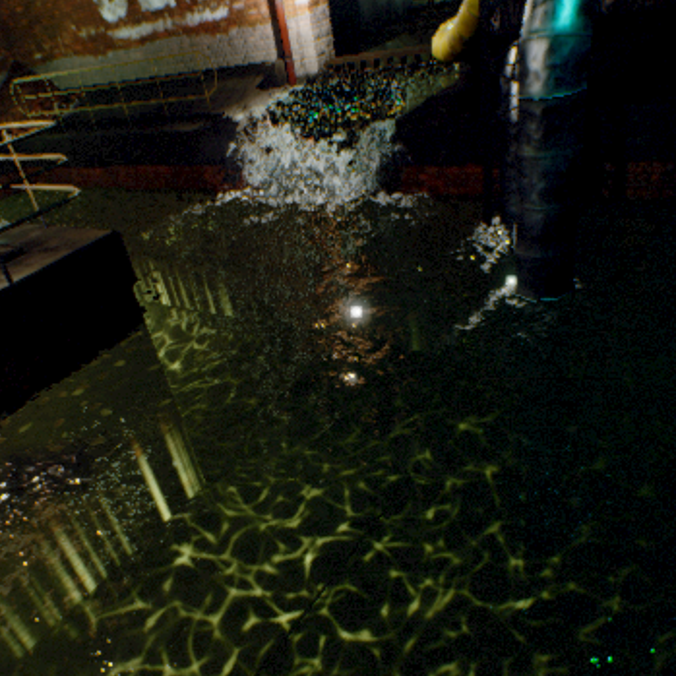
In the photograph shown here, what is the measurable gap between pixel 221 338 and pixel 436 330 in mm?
5556

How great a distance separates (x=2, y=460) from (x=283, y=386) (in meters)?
6.91

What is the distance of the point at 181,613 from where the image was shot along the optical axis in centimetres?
820

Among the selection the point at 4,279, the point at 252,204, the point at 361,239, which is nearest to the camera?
the point at 4,279

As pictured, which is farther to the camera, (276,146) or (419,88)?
(419,88)

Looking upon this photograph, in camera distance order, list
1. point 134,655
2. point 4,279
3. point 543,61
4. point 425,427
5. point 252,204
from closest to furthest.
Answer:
point 543,61 < point 4,279 < point 134,655 < point 425,427 < point 252,204

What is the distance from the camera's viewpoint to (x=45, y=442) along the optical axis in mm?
7255

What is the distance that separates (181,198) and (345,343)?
15.1 ft

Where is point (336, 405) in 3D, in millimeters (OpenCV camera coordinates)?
(-75, 1408, 12330)

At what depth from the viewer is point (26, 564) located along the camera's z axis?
7206 mm

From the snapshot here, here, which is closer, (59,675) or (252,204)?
(59,675)

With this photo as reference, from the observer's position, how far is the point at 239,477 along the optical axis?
34.3 ft

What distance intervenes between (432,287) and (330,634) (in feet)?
20.3

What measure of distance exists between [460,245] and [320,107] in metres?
4.19

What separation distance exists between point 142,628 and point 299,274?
7587 mm

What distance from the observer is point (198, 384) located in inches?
553

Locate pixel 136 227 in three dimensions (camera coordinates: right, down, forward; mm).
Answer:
(-5008, -2638, 15377)

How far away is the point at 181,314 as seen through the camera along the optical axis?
1583cm

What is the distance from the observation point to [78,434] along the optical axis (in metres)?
7.63

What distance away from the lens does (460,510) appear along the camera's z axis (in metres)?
9.74

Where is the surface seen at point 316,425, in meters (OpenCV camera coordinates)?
(-0.45, 1.76, 12.04)

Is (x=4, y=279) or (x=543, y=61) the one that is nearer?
(x=543, y=61)

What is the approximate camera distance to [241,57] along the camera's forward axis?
14.1 m
